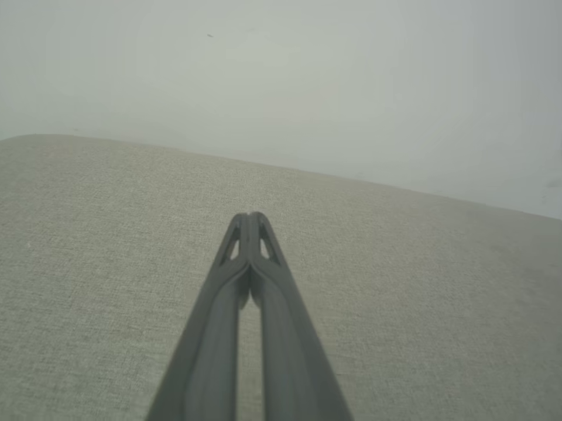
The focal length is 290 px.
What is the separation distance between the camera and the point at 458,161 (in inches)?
26.70

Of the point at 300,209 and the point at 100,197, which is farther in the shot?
the point at 300,209

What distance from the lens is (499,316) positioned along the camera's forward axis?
0.927 ft

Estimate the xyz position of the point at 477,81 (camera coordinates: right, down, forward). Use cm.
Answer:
(39.1, -25.8, 58.0)

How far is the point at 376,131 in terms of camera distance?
0.627 m

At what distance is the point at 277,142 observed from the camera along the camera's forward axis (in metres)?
0.627

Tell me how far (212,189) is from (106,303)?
7.37 inches

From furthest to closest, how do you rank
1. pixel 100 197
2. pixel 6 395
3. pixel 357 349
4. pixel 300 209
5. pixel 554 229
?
1. pixel 554 229
2. pixel 300 209
3. pixel 100 197
4. pixel 357 349
5. pixel 6 395

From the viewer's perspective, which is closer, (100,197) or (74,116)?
(100,197)

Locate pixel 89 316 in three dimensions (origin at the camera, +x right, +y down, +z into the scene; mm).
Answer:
(-133, 74, 191)

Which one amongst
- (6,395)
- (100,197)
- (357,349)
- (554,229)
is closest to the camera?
(6,395)

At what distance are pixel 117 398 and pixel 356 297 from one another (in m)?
0.192

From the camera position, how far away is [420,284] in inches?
11.53

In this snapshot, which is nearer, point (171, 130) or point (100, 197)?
point (100, 197)

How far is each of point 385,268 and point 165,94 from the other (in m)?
0.517

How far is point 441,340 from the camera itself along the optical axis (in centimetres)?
24.5

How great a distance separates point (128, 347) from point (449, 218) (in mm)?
430

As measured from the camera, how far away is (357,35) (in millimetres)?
521

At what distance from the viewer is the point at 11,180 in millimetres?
290

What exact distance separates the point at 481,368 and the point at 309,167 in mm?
496

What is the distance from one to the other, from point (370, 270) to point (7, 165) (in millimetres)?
438

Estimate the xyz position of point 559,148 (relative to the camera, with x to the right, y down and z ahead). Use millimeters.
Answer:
(641, -143, 672)

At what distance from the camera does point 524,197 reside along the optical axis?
0.744m
